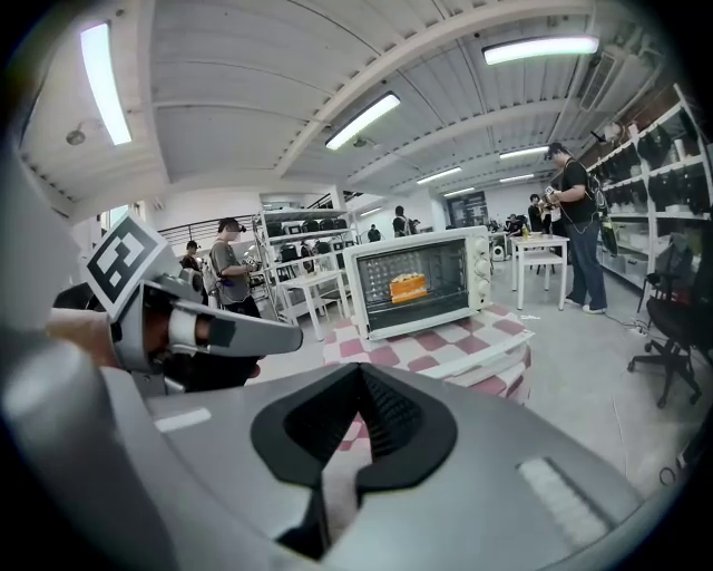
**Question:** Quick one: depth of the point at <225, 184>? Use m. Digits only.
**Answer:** 2.27

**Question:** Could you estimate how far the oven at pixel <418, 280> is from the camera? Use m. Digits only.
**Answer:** 0.47

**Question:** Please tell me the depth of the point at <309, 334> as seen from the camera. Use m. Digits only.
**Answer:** 2.22

